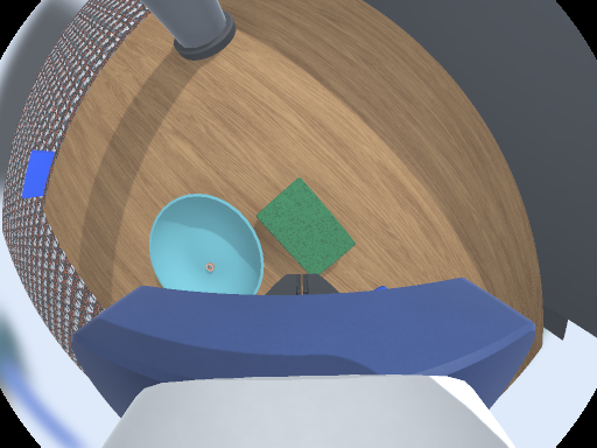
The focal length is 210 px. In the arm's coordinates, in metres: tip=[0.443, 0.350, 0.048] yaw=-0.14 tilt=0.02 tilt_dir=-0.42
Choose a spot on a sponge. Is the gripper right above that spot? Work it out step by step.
Sponge: pixel (306, 228)
Spot straight below the gripper: (298, 241)
Gap right in the image ≈ 0.008 m
Gap up in the image ≈ 0.014 m
Image right, in the arm's axes = (cos(yaw), sin(yaw)) = (cos(-0.14), sin(-0.14)) = (0.990, -0.140)
Image up, in the arm's axes = (-sin(yaw), cos(yaw)) = (0.140, 0.990)
Move = gap right × image right + gap up × image up = 0.008 × (0.990, -0.140) + 0.014 × (0.140, 0.990) = (0.010, 0.013) m
Target = tip + move = (0.443, 0.350) + (0.010, 0.013) = (0.453, 0.363) m
Length of the move = √(0.010² + 0.013²) = 0.016 m
Lined up (within 0.02 m)? 0.016 < 0.02, so yes
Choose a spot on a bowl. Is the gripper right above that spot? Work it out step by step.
Bowl: pixel (205, 242)
Spot straight below the gripper: (298, 241)
Gap right in the image ≈ -0.115 m
Gap up in the image ≈ -0.005 m
Image right, in the arm's axes = (cos(yaw), sin(yaw)) = (cos(-0.14), sin(-0.14)) = (0.990, -0.140)
Image up, in the arm's axes = (-sin(yaw), cos(yaw)) = (0.140, 0.990)
Move = gap right × image right + gap up × image up = -0.115 × (0.990, -0.140) + (-0.005) × (0.140, 0.990) = (-0.115, 0.011) m
Target = tip + move = (0.443, 0.350) + (-0.115, 0.011) = (0.328, 0.361) m
Length of the move = √((-0.115)² + 0.011²) = 0.116 m
Lined up (within 0.02 m)? 0.116 ≥ 0.02, so no
